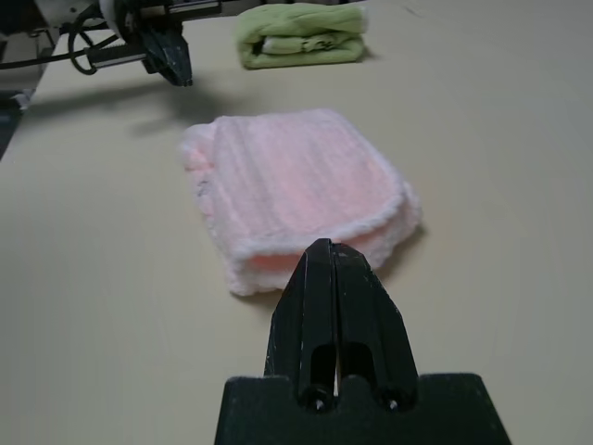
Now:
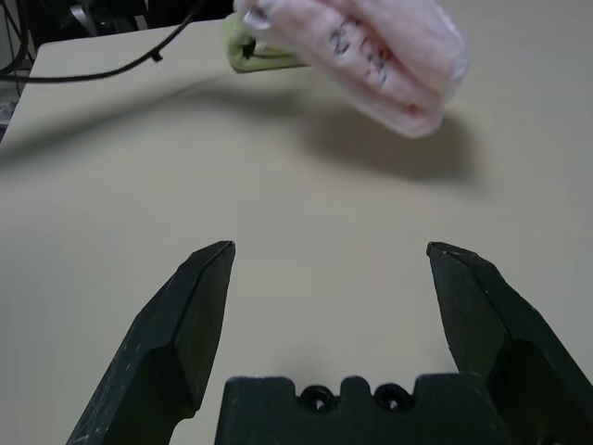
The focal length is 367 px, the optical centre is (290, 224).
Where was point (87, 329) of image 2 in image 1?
[83, 301]
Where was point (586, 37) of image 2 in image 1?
out of view
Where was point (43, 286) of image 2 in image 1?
[45, 259]
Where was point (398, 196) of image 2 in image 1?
hidden
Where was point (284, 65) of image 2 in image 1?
[292, 64]
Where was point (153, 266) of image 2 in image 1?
[148, 247]
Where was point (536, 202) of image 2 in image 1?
[521, 208]
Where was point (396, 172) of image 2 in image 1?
hidden
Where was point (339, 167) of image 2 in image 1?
hidden
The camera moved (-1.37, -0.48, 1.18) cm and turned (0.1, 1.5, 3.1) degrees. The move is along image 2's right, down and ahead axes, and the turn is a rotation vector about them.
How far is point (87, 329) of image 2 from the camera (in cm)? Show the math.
Same point in image 1: (83, 301)
Lens distortion: small
Without the rotation = (83, 301) rotated by (-0.1, -1.5, -3.1) degrees = (75, 314)
Shift in y = 314 - 329 = -15 px
Pixels from centre = 314 - 224 = 90 px
Depth = (focal length * move down - pixels from centre * move ahead) / shift = (367 * (-0.48) - 90 * 1.18) / (-15) = (-176.16 - 106.2) / (-15) = -282.36 / (-15) = 18.8 cm
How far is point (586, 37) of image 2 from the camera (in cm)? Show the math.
Same point in image 1: out of view, so can't triangulate
Estimated depth ~ 50.7 cm
